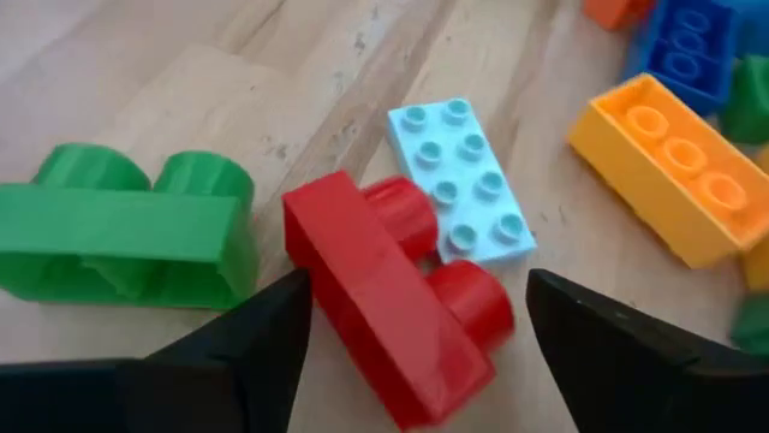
(1) Scanning the photo from the right edge inward, does the green block seen at [126, 235] show up later than the red block seen at [391, 302]?
[1] yes
[2] no
Solution: 1
(2) To move the green block seen at [126, 235] off the picture by the shortest route, should it be slid left or right?
[1] left
[2] right
Solution: 1
(3) With a dark bar growing down from the image's top, would the green block seen at [126, 235] stay uncovered longer than the red block seen at [391, 302]?
[1] no
[2] yes
Solution: 1
